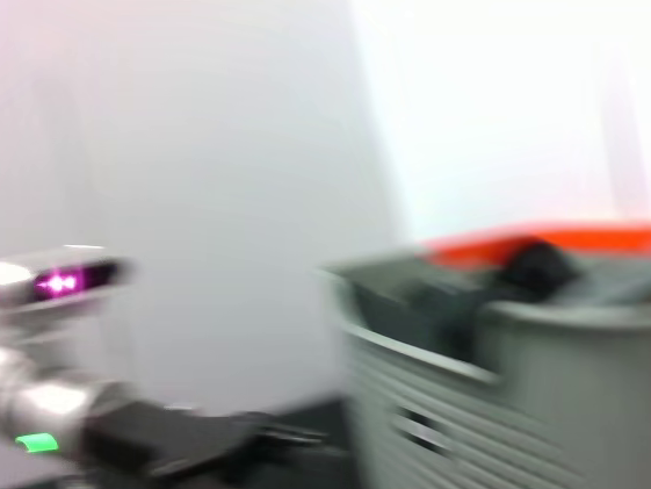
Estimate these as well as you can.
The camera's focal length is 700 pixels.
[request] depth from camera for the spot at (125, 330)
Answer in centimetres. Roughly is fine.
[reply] 80 centimetres
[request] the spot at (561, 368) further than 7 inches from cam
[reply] yes
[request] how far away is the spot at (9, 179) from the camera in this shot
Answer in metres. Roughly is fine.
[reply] 0.74 metres
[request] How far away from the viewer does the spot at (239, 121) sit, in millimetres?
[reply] 866 millimetres
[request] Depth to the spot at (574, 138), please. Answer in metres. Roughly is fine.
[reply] 0.69 metres
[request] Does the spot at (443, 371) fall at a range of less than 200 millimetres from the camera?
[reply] no
